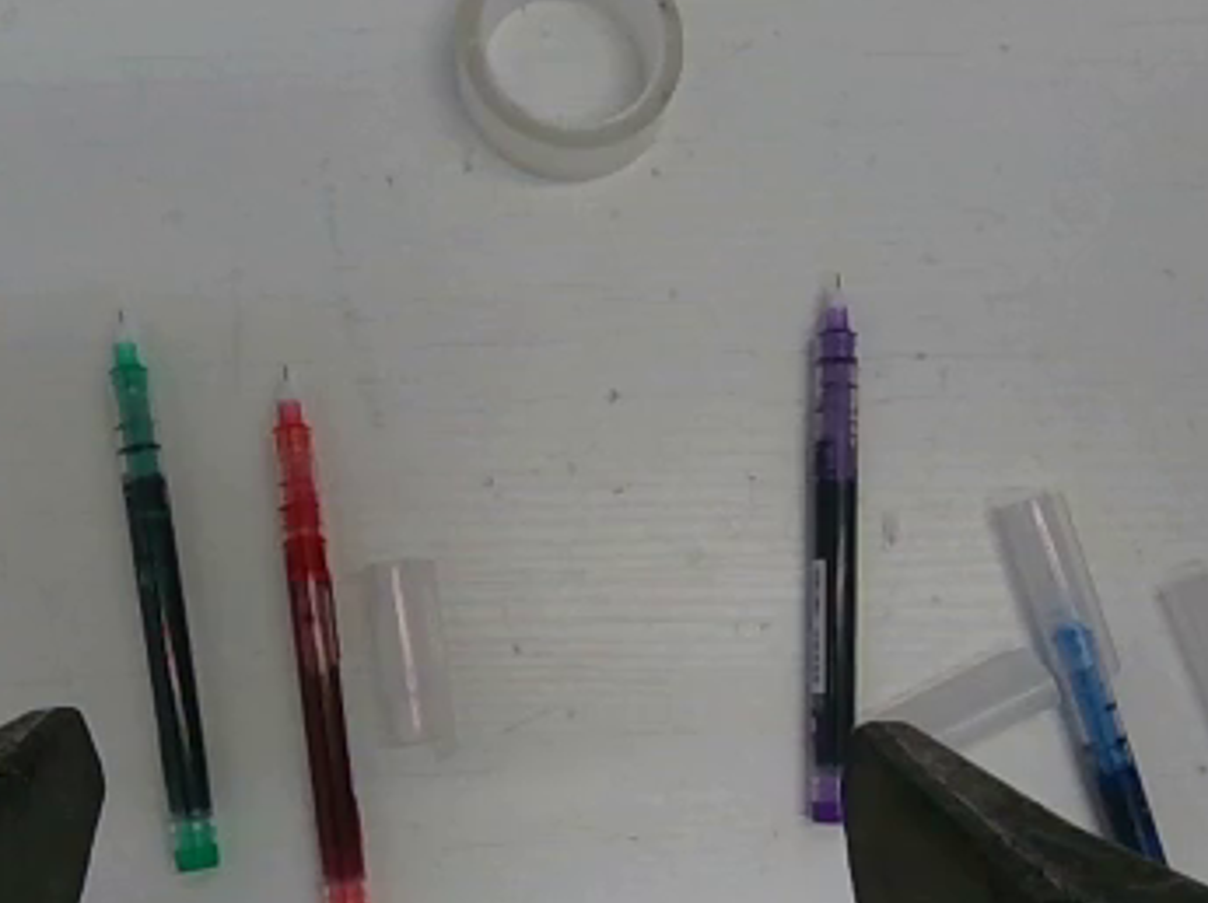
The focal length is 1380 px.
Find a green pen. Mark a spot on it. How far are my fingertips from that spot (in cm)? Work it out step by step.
Where the fingertips would meet: pixel (463, 749), depth ≈ 14.9 cm
Green pen: pixel (131, 379), depth ≈ 29.9 cm
Forward = object depth − fingertip depth = 29.9 − 14.9 = 15.0 cm
Right of the fingertips ≈ -7.8 cm
Down from the fingertips ≈ -6.3 cm
Straight-line distance = √(forward² + right² + down²) = √(15.0² + (-7.8)² + (-6.3)²) = 18.0 cm
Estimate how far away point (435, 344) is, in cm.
30.9
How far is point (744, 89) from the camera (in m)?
0.318
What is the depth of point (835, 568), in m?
0.304
